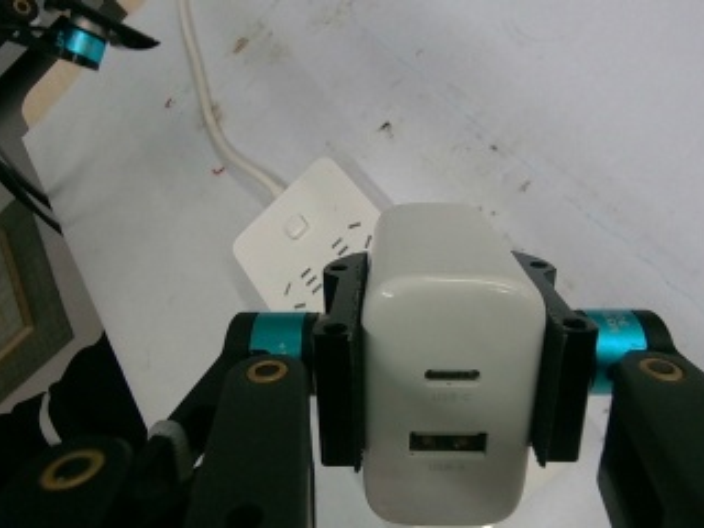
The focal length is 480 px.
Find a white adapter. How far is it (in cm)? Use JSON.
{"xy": [454, 317], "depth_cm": 7.7}
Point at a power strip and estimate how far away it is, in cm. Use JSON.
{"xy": [315, 225], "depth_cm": 28.4}
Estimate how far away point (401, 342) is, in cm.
7.8
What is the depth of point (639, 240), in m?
0.244
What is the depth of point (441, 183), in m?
0.294
